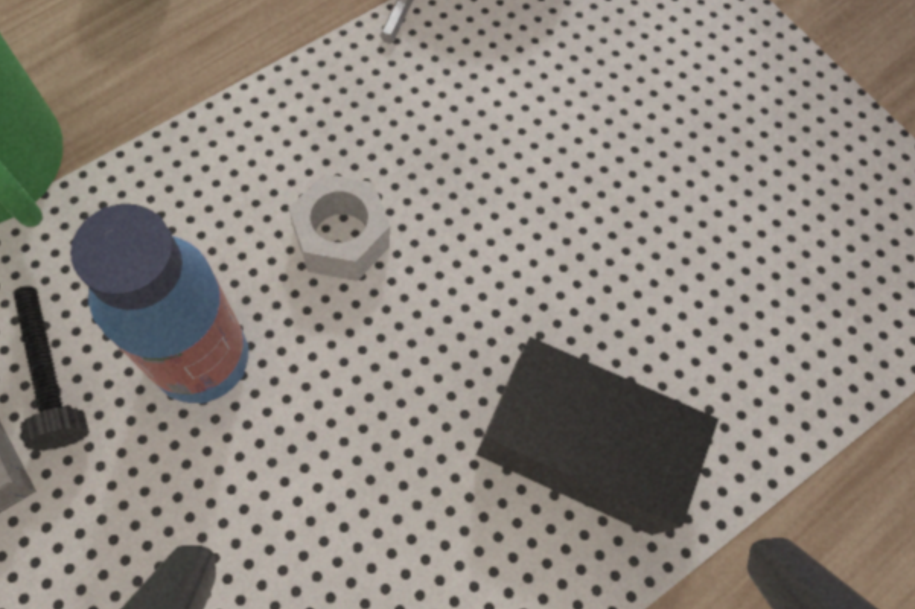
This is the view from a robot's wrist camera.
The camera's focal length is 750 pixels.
Input: Lining up with the nut — what's the left/right and up/down move for the gripper, in centimetres?
Output: left: 4.6 / up: 2.2
Input: How far should the hand move laterally to line up with the bolt, in centimetres?
Output: left: 14.8
Input: How far ahead of the fingertips is the block @ (599, 439), measured along the gripper's pointing direction, in centimetres? Digits only.
Output: 15.4
Input: Tell me how the hand must move, in its own frame, to be at the bottle. Measure in centimetres.
Output: left: 8.9 / up: 0.7 / forward: 12.7
